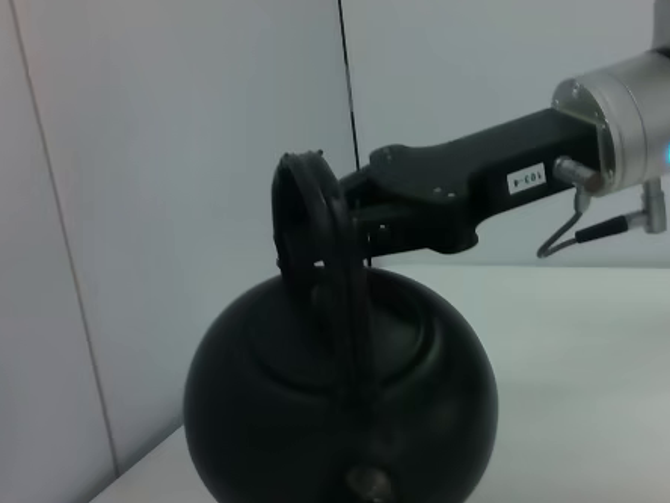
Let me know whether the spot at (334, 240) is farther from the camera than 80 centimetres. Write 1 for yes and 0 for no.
0
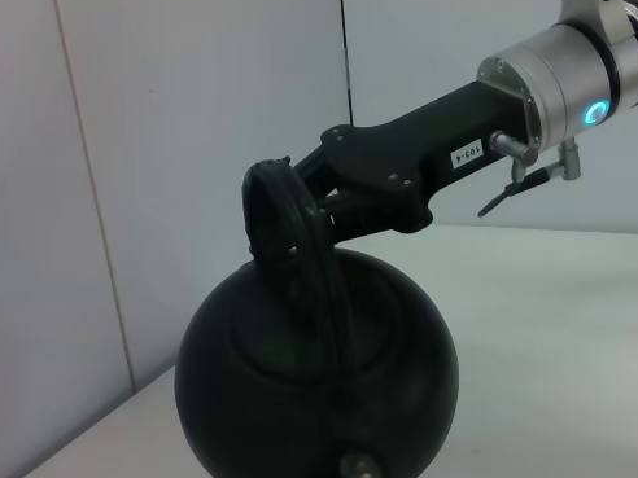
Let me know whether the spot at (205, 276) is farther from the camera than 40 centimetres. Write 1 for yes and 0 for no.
1
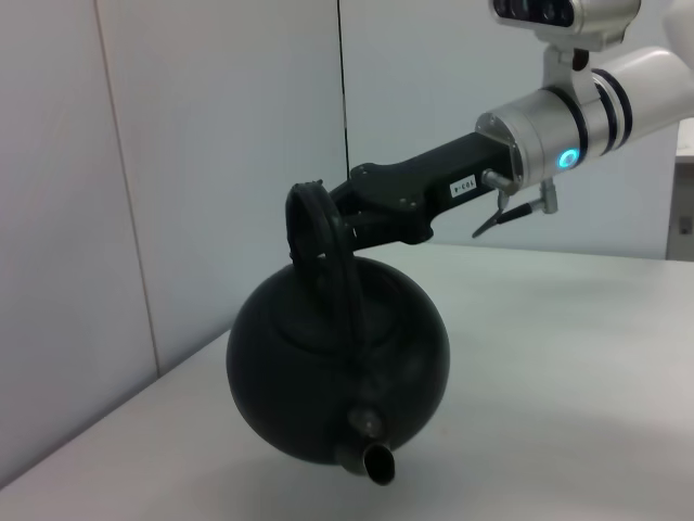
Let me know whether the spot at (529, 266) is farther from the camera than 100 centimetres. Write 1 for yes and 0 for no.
0
